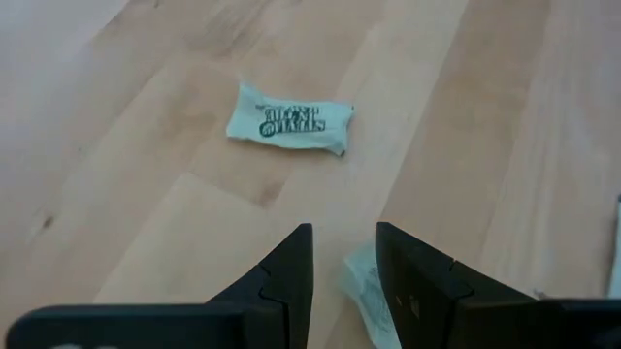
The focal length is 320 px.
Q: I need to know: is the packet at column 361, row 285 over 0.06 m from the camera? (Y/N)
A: Y
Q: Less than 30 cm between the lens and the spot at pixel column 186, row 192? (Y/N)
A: Y
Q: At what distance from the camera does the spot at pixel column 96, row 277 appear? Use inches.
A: 5.1 in
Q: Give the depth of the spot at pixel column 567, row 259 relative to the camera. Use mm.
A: 136 mm
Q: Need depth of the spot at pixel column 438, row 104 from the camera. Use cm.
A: 16.4 cm
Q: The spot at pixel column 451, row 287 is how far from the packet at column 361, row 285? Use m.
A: 0.069 m
